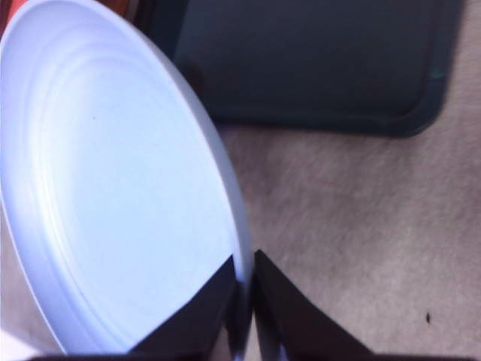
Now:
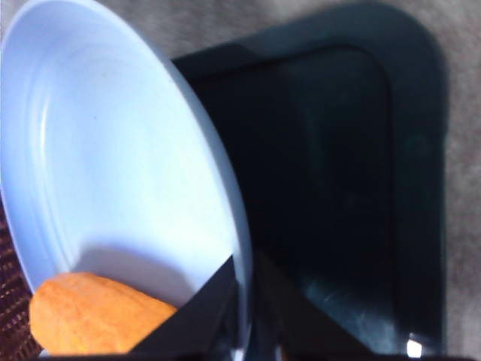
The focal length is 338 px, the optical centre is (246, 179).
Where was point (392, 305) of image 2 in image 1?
[431, 28]
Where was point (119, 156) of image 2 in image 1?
out of view
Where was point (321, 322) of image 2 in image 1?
on the gripper
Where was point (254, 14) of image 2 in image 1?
out of view
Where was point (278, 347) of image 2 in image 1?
on the gripper
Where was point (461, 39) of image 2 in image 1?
out of view
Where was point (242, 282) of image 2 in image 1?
moved
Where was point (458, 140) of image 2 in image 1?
out of view
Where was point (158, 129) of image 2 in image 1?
out of view
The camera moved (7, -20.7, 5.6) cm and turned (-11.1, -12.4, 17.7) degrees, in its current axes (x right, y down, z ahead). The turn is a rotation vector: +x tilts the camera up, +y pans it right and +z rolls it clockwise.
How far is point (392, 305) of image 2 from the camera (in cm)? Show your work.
In image 1: (431, 28)
Lens distortion: small
With the camera's turn undone = (431, 28) rotated by (11.1, 12.4, -17.7) degrees = (490, -174)
Disparity in y = -174 - 305 = -479 px
Pixels from centre = -174 - 179 = -353 px
Depth = (focal length * move down - pixels from centre * move ahead) / disparity = (338 * (-20.7) - (-353) * 5.6) / (-479) = (-6996.6 - (-1976.8)) / (-479) = -5019.8 / (-479) = 10.5 cm
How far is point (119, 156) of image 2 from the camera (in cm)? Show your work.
In image 1: out of view, so can't triangulate
Depth by eye ≈ 16.4 cm
